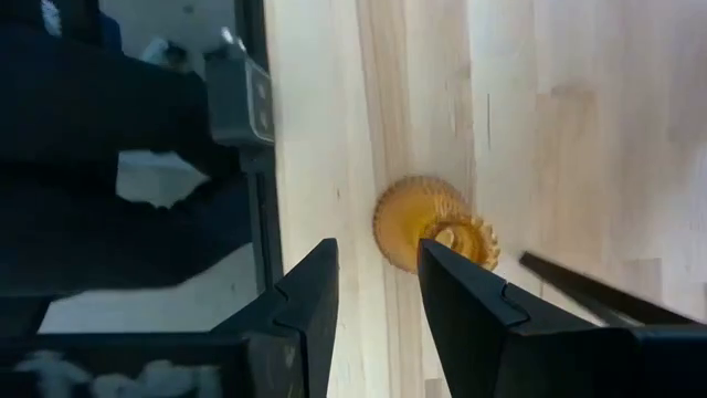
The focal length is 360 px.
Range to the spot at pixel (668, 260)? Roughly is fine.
0.26 meters
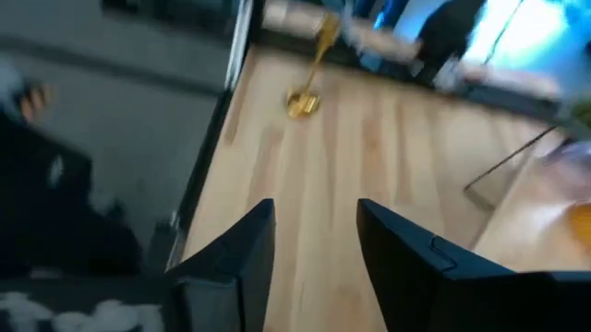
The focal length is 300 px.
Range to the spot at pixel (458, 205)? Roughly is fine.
0.49 meters
